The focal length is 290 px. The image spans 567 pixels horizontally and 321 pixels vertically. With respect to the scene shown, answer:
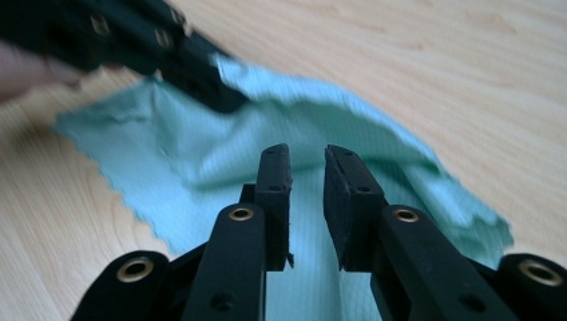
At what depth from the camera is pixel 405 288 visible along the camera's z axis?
5.4cm

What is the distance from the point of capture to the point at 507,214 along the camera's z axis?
14.6 centimetres

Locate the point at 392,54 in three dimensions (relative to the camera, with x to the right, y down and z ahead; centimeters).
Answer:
(8.2, -7.9, 21.6)

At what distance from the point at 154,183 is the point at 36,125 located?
0.102 meters

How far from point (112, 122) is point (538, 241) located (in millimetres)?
249

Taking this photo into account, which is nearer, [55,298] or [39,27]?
[39,27]

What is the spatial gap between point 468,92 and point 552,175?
0.068 meters

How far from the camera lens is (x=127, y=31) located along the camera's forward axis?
10.3 centimetres

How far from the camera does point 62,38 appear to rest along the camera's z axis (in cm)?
9.4

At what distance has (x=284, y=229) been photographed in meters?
0.073

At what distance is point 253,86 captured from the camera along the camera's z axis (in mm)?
121

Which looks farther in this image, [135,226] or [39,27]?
[135,226]

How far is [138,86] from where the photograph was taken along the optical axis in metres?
0.203

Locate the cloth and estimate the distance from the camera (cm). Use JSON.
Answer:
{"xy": [201, 154], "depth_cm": 16.5}

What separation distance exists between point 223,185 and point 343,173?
0.096 metres

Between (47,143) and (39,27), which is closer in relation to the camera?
(39,27)

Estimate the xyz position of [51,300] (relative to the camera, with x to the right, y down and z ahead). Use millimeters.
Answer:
(-107, 65, 134)

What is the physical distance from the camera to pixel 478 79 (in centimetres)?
19.8
